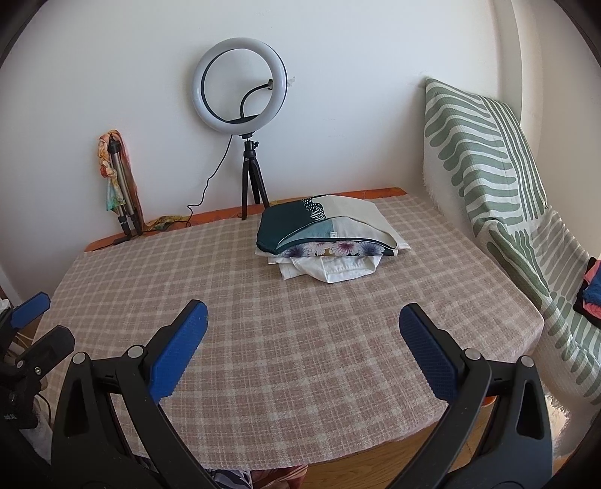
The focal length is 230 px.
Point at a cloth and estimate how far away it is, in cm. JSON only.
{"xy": [324, 218], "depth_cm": 46.9}
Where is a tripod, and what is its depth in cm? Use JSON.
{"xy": [251, 170], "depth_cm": 57.3}
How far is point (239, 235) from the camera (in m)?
0.541
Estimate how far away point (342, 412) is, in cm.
21.4
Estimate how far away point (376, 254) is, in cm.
41.0
